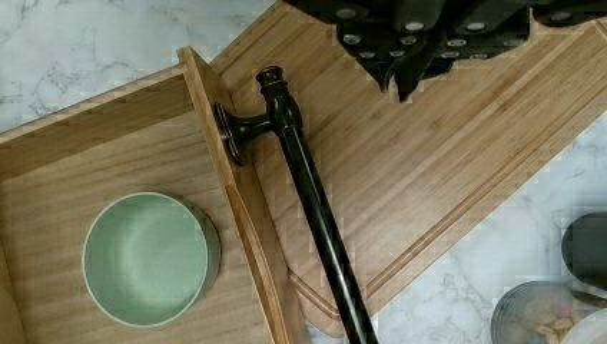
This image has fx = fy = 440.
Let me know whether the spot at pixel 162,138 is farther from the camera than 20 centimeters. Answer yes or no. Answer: yes
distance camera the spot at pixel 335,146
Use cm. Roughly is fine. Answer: approx. 43 centimeters
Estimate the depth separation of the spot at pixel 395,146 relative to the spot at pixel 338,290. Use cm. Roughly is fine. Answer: approx. 8 centimeters
